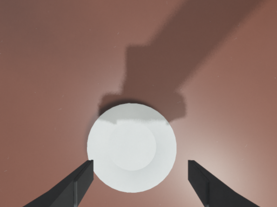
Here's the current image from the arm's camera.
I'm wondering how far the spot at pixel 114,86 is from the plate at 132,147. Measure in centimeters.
11.6 centimeters
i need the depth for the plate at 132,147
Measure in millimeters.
315 millimeters
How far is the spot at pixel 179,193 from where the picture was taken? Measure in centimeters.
31.9 centimeters
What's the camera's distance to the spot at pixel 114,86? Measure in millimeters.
318 millimeters
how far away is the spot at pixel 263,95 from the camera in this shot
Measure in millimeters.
317 millimeters
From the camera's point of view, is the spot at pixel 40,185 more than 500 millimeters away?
No
